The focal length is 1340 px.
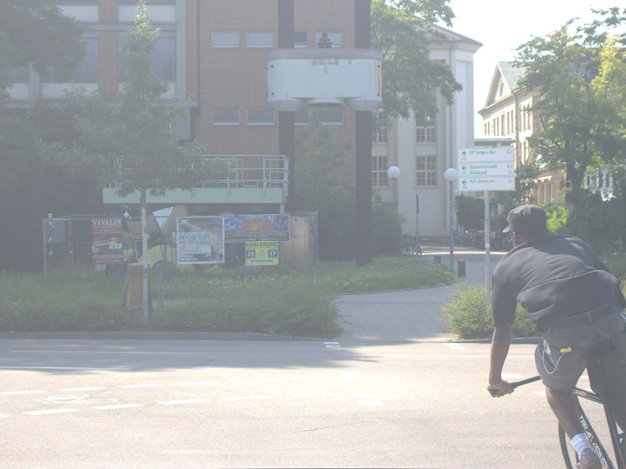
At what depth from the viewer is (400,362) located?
18.7m

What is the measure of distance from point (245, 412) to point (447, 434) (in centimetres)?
244

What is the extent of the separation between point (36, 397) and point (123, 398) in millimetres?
944

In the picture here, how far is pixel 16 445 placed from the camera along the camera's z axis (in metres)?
10.6

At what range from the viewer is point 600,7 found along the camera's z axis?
55.3 m

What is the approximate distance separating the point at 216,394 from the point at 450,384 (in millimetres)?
2795

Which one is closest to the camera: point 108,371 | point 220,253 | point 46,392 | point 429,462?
point 429,462

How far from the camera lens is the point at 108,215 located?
1699 inches

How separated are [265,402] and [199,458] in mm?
3706

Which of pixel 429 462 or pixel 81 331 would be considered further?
pixel 81 331

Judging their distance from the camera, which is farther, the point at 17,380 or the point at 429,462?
the point at 17,380

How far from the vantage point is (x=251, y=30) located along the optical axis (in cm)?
6286

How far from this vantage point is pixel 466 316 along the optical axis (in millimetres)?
23827

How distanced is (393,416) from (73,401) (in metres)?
3.54

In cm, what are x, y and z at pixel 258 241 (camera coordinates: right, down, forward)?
(-141, 18, 3453)

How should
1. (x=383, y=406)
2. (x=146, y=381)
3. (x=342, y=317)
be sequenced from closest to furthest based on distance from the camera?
1. (x=383, y=406)
2. (x=146, y=381)
3. (x=342, y=317)

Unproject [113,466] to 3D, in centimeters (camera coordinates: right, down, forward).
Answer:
(-141, 162, 948)

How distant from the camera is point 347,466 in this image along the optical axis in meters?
9.30

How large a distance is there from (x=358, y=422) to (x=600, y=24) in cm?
4660

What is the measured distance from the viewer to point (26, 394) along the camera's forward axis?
1435 cm

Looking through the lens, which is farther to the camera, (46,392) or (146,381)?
(146,381)

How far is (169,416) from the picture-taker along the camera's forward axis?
41.0 ft

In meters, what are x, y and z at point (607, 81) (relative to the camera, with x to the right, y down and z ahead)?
(13.68, -7.07, 62.12)
